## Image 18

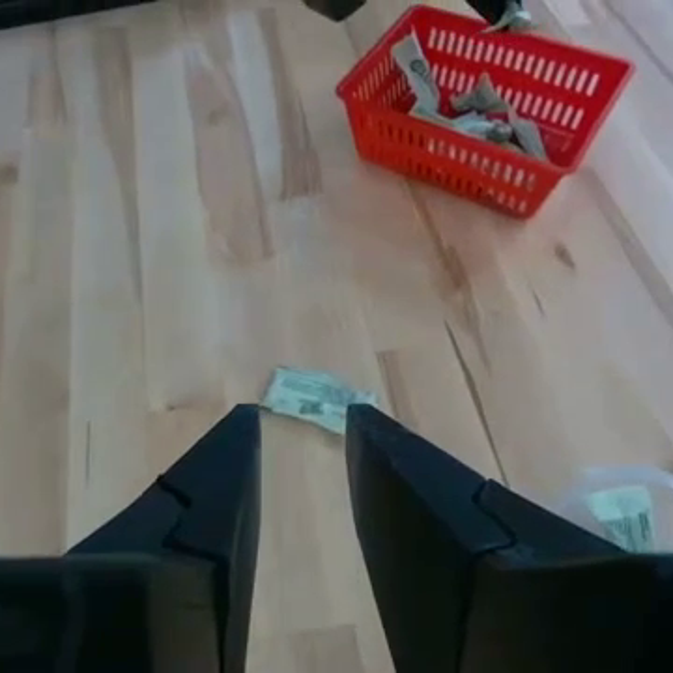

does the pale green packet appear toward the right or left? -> right
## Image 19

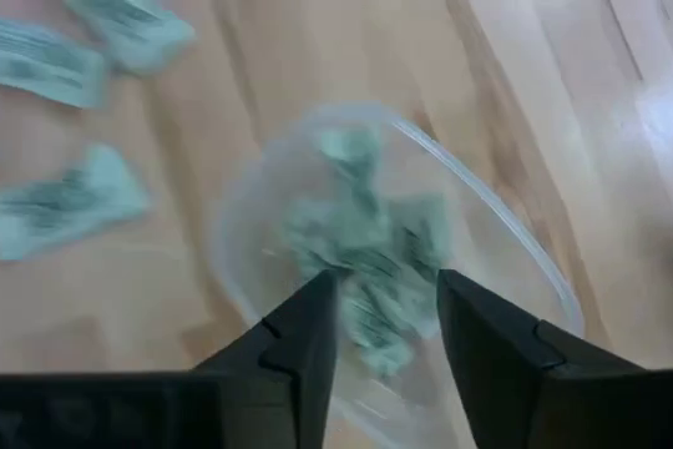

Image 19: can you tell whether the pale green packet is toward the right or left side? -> left
